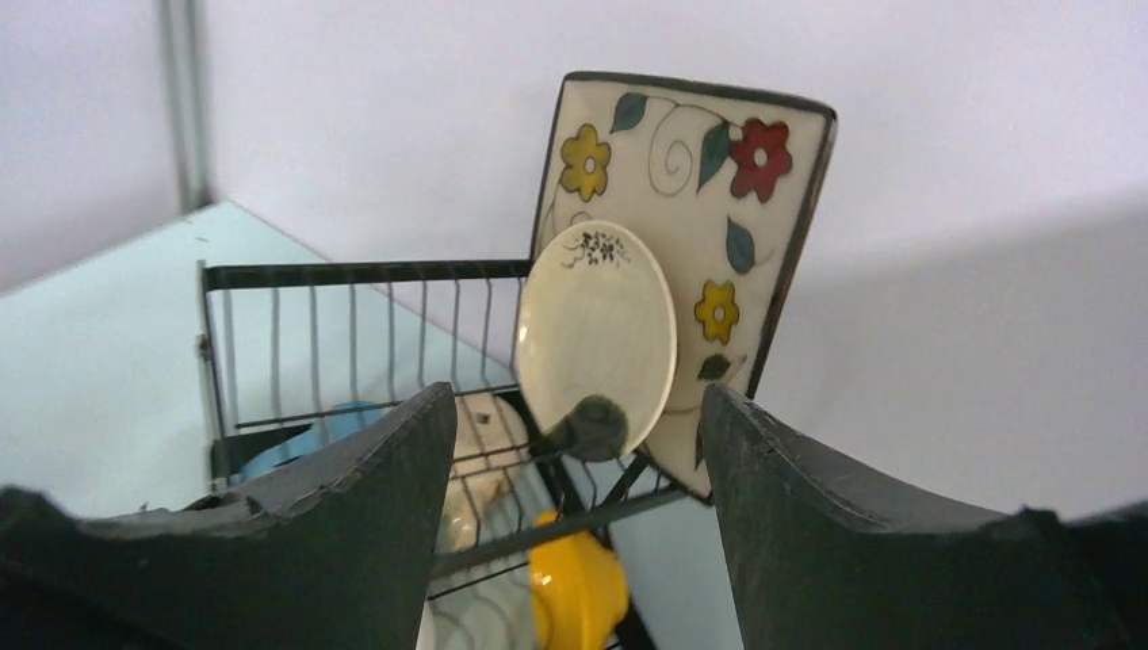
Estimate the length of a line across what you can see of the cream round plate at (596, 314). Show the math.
Real size ≈ 14.8 cm
Edge pixels: (597, 221), (597, 461)
Size in pixels = 461 - 221 = 240 px
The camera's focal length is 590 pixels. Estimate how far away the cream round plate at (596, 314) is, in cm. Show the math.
Distance from the camera = focal length × real size / size in pixels = 590 × 14.8 / 240 = 36.4 cm
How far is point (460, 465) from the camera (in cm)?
46.4
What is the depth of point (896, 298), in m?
0.479
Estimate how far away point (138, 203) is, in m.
0.665
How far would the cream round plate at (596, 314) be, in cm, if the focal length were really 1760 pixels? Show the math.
Distance from the camera = focal length × real size / size in pixels = 1760 × 14.8 / 240 = 108.5 cm
